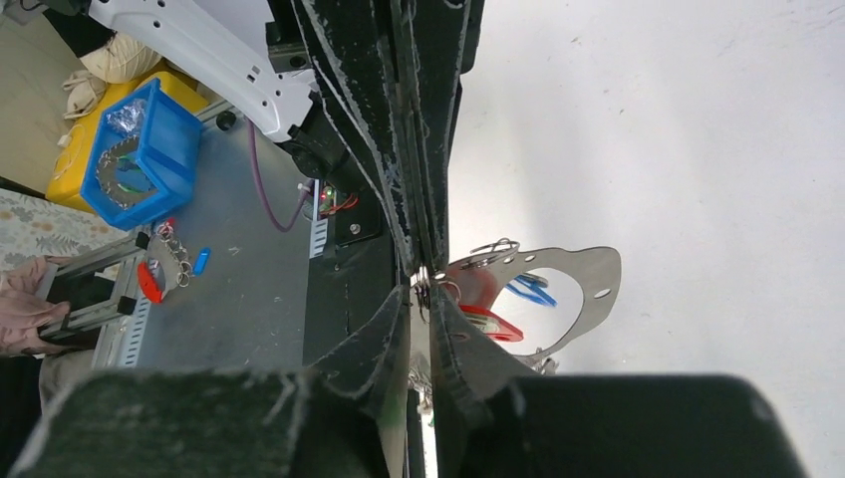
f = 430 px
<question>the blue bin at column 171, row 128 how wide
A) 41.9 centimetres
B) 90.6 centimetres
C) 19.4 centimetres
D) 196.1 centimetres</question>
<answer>C</answer>
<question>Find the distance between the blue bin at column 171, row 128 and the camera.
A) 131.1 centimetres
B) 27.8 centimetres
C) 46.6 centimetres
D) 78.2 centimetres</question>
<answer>D</answer>
